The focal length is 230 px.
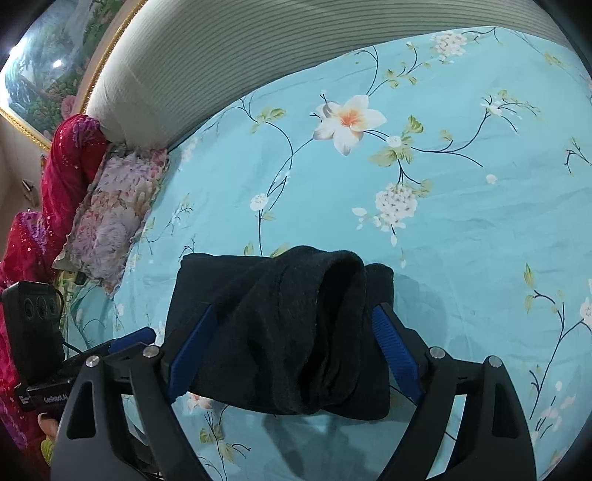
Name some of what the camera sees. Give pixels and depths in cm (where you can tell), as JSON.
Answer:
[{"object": "floral pillow", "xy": [111, 215], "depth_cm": 45.1}, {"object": "pants", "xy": [296, 326]}, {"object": "ribbed beige headboard", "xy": [222, 56], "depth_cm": 29.5}, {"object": "red sequined cloth", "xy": [63, 155]}]

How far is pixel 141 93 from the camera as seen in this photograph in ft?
1.119

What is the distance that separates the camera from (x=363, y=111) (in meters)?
0.256

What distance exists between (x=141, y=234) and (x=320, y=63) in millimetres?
539

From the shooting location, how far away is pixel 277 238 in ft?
0.850

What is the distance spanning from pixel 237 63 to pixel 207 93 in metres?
0.101

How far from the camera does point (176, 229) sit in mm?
391

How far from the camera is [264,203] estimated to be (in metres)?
0.291

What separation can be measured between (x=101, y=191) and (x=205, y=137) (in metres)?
0.357

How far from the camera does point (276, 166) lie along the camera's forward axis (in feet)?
1.001

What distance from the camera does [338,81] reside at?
27.7 centimetres

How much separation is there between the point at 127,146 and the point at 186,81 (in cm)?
33.1

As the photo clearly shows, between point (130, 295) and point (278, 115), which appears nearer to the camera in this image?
point (278, 115)

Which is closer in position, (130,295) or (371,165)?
(371,165)

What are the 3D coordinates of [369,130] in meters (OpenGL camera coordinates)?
(0.092, 0.143, -0.246)

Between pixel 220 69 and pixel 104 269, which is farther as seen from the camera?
pixel 104 269

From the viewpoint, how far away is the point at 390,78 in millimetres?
239

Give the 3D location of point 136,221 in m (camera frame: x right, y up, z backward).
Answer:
(-0.415, 0.063, -0.495)
